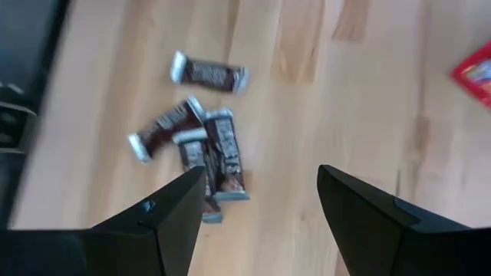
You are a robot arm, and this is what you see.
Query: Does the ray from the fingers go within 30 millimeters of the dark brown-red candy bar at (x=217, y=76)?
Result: No
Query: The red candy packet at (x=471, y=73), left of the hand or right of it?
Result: right
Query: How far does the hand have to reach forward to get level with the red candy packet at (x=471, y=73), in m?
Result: 0.140
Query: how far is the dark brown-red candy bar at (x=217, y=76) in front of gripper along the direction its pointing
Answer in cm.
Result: 15.4
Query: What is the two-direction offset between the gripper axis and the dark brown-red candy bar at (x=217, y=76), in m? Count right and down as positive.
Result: [-0.037, -0.025]
